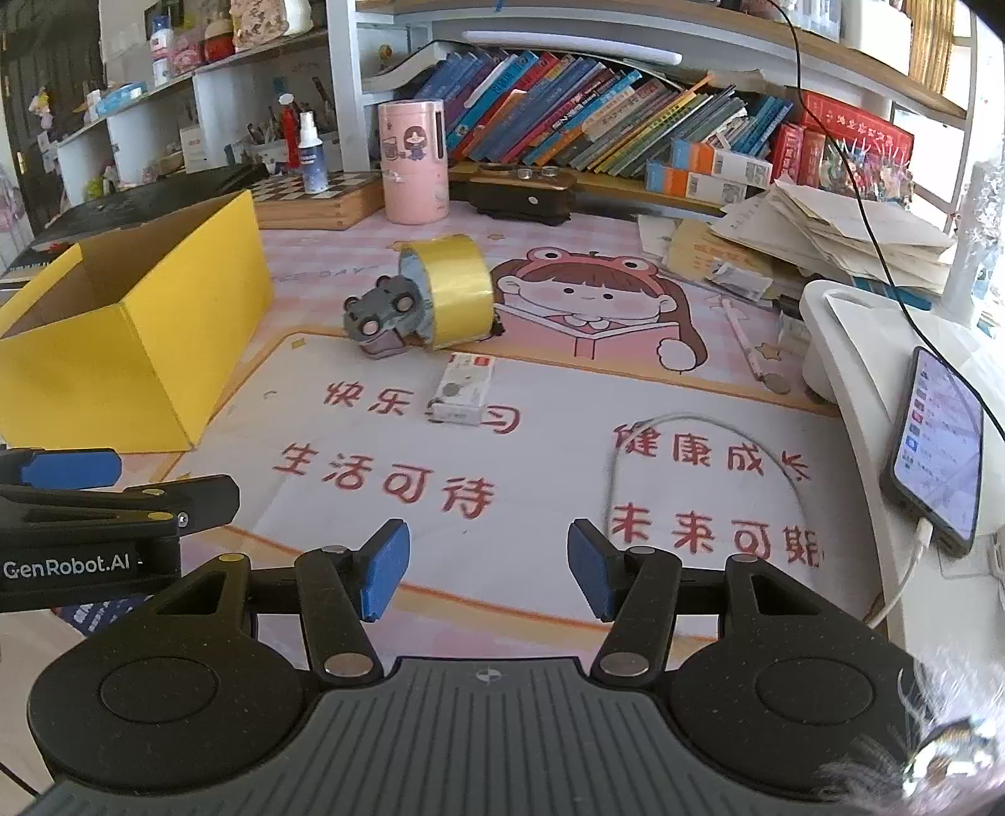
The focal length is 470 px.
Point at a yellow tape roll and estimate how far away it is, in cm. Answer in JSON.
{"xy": [458, 279], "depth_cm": 30.4}
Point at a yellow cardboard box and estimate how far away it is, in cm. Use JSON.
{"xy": [124, 344], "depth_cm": 21.6}
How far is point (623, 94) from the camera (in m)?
0.55
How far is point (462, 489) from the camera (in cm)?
26.1
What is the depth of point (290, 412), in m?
0.31
